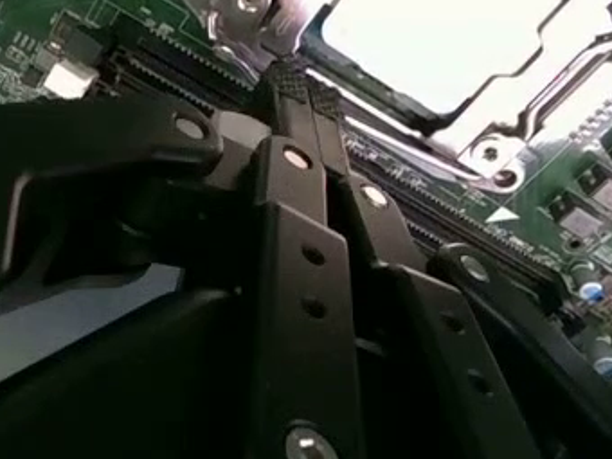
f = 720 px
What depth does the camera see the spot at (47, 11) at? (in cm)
15.5cm
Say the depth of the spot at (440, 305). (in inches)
3.9in
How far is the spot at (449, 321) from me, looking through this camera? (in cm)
9.7cm
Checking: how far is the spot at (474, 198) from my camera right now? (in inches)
7.6in
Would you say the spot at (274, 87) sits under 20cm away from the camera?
Yes
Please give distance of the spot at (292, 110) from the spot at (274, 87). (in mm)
9mm
